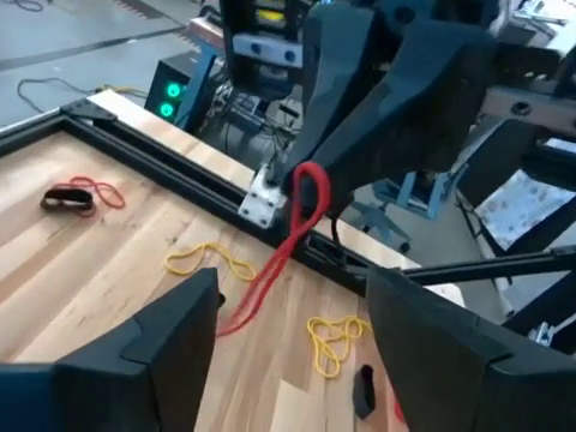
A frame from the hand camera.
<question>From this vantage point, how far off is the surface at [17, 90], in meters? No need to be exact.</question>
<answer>2.03</answer>
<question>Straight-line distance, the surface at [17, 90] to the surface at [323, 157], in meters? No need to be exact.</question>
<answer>2.51</answer>
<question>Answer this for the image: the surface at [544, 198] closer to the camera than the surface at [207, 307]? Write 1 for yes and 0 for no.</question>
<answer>0</answer>
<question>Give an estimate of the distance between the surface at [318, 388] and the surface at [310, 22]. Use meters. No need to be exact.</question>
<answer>0.37</answer>
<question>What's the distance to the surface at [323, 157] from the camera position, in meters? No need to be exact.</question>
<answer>0.12</answer>
